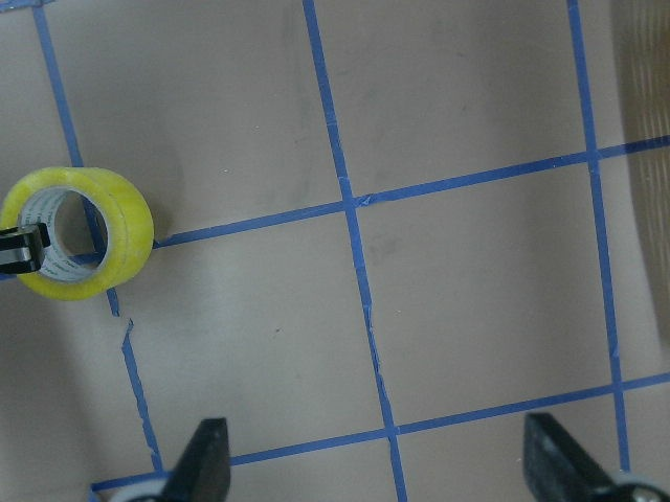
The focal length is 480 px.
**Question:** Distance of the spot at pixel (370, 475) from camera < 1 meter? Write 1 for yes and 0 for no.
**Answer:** 1

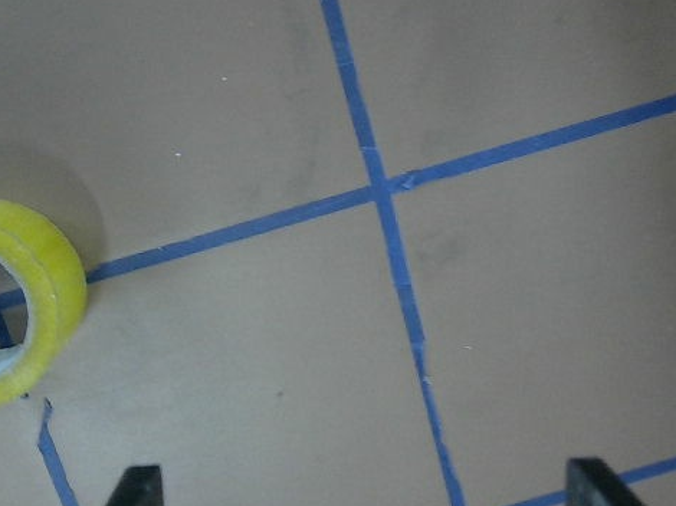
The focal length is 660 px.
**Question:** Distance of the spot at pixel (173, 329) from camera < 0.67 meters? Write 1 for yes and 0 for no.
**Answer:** 1

